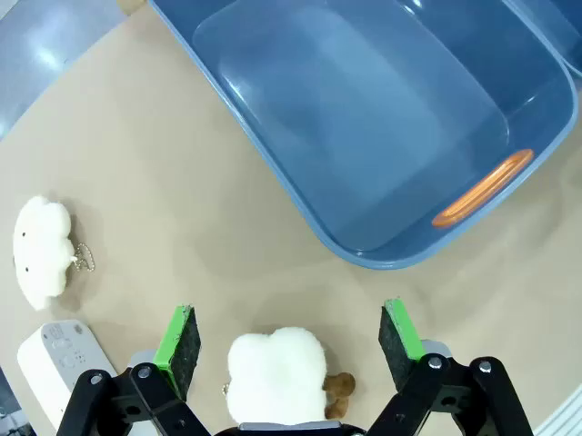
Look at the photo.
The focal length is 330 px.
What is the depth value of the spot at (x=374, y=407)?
About 22.4cm

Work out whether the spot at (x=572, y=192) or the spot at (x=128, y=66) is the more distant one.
The spot at (x=128, y=66)

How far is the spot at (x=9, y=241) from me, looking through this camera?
About 27.9cm

